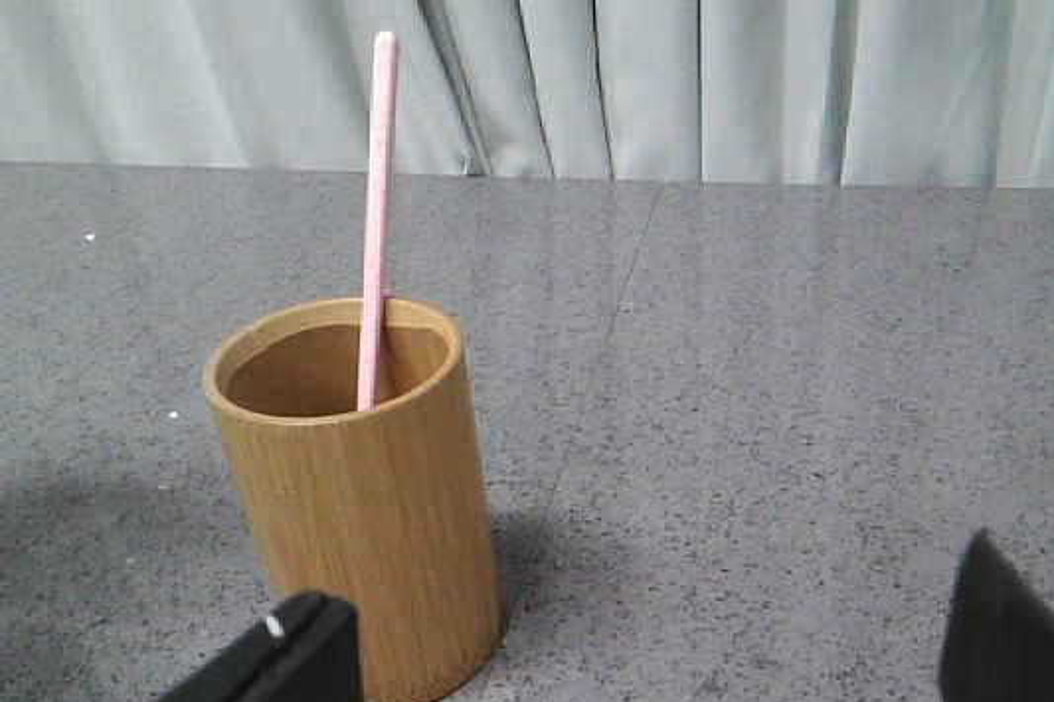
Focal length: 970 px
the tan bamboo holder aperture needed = 7.6 cm.
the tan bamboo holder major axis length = 15.0 cm.
